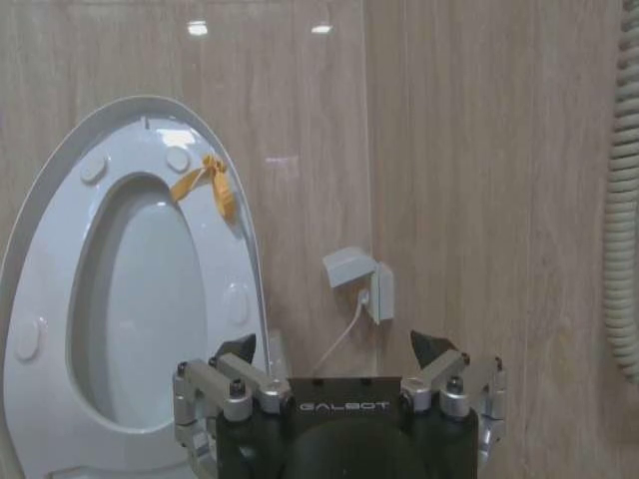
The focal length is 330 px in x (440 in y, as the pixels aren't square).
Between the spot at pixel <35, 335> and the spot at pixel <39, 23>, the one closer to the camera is the spot at pixel <35, 335>.
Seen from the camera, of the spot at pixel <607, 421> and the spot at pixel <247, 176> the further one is the spot at pixel <247, 176>.
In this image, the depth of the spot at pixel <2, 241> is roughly 29 inches.
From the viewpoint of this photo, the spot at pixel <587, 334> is 12 inches away.
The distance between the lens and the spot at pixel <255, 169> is 32 inches.
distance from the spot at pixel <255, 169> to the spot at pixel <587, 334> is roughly 27 inches
